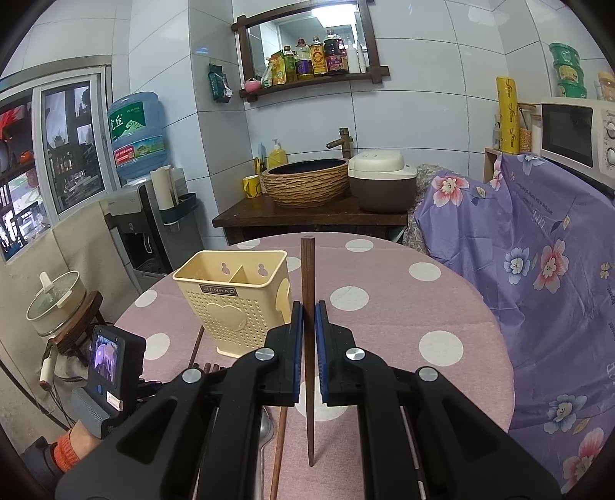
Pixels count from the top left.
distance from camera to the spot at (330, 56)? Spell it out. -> Thirty-one inches.
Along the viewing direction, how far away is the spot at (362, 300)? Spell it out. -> Sixteen inches.
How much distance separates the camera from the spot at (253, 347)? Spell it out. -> Twelve inches.
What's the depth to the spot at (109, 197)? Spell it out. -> Thirty-one inches.
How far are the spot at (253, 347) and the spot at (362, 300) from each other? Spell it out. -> Eight inches.
